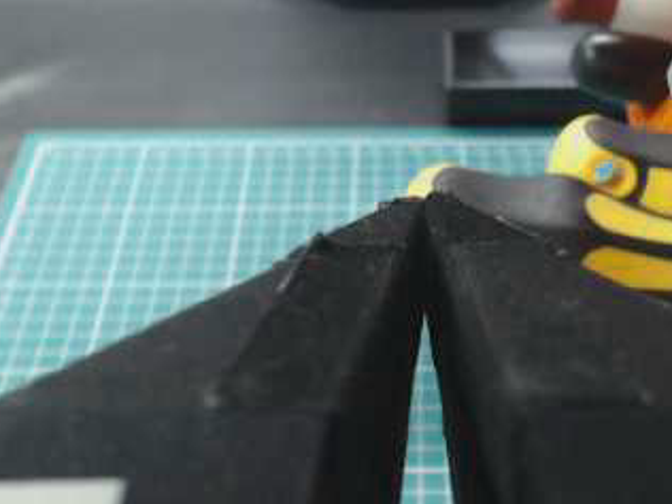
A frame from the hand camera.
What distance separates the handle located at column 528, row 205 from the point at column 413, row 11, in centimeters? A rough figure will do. 36
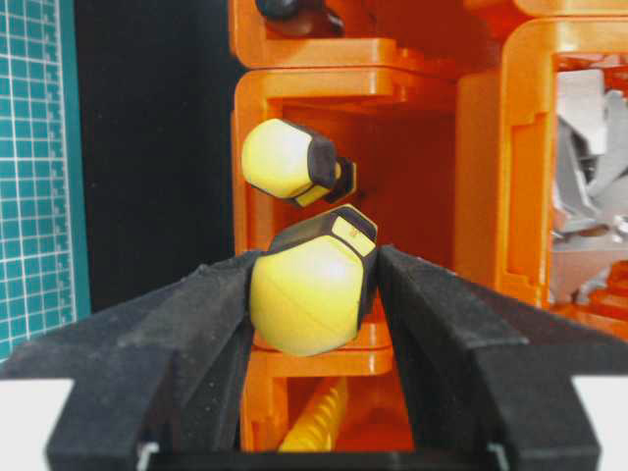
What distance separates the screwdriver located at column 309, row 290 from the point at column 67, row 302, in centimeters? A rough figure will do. 25
